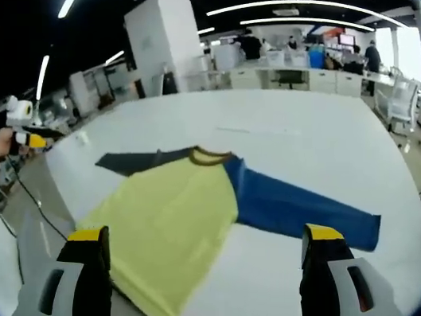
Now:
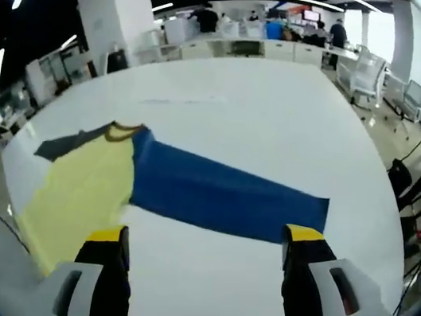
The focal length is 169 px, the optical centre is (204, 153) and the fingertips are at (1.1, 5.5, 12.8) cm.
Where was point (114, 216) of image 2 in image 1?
[222, 233]
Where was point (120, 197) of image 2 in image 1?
[227, 216]
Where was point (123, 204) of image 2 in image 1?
[231, 222]
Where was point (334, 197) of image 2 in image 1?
[384, 213]
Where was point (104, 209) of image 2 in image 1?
[210, 227]
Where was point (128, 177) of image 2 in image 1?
[230, 200]
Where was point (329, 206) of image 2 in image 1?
[380, 221]
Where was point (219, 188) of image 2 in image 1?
[306, 208]
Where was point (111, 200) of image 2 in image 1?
[217, 219]
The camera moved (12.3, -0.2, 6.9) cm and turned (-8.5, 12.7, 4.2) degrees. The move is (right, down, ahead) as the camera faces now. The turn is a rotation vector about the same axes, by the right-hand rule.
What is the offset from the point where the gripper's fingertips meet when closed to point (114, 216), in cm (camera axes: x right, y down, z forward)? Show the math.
In image 1: (222, 233)
Lens distortion: too large to triangulate
Depth by eye ≈ 23.1 cm
Right of the camera ≈ -14.5 cm
Down from the camera ≈ 10.2 cm
From the fingertips = (right, down, depth) - fingertips = (-14.5, 10.2, 23.1) - (1.1, 5.5, 12.8) = (-15.6, 4.7, 10.3) cm
Between the fingers? no
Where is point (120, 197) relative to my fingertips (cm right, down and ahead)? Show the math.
In image 1: (227, 216)
Lens distortion: too large to triangulate
Depth by eye ≈ 25.8 cm
Right of the camera ≈ -14.4 cm
Down from the camera ≈ 7.4 cm
From the fingertips = (right, down, depth) - fingertips = (-14.4, 7.4, 25.8) - (1.1, 5.5, 12.8) = (-15.5, 1.9, 13.0) cm
Between the fingers? no
